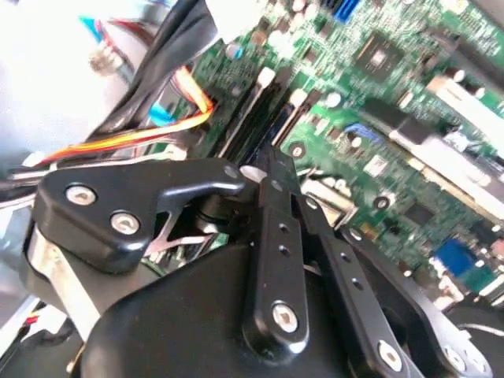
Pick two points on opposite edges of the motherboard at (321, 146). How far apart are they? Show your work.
Actual size ≈ 19.5 cm
Endpoints: (200, 146), (498, 146)
Size in pixels = 498 - 200 = 298 px
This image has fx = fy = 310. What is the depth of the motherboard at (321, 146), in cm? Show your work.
Distance from the camera = focal length × actual size / size in pixels = 310 × 19.5 / 298 = 20.3 cm
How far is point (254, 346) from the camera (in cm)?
6.2
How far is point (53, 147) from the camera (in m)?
0.220
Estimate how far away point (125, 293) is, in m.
0.070
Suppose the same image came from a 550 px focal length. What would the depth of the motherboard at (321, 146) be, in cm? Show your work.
Distance from the camera = focal length × actual size / size in pixels = 550 × 19.5 / 298 = 36.0 cm
